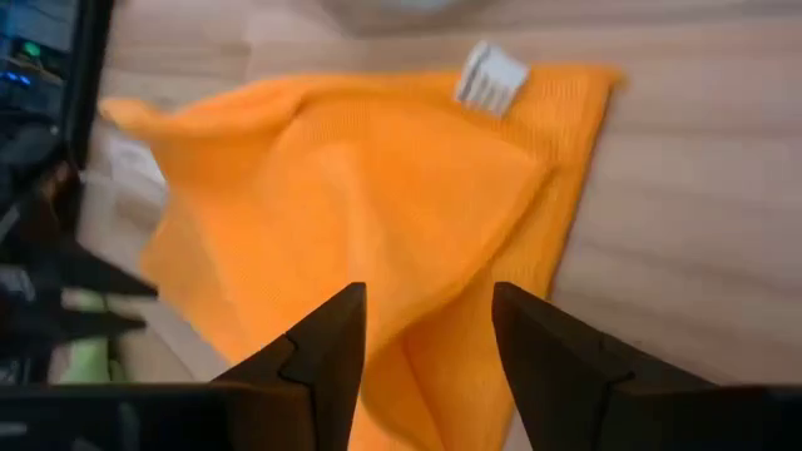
The pale wooden bench at [702, 214] is at a depth of twelve centimetres.
The estimated width of the small white sewn-in label at [493, 77] is two centimetres.
From where the picture was taken, the small white sewn-in label at [493, 77] is about fifteen centimetres away.
From the look of it, the soft yellow-orange microfiber towel at [375, 199] is seventeen centimetres from the camera.
